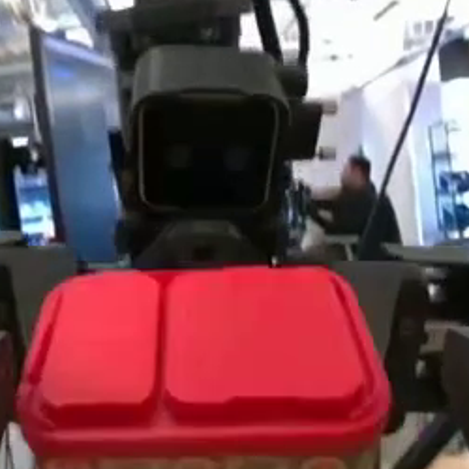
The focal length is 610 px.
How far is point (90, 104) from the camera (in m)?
1.09
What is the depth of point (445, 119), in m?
4.92
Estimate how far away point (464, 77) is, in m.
4.92
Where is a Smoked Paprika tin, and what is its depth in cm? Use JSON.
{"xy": [203, 396], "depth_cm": 10.1}
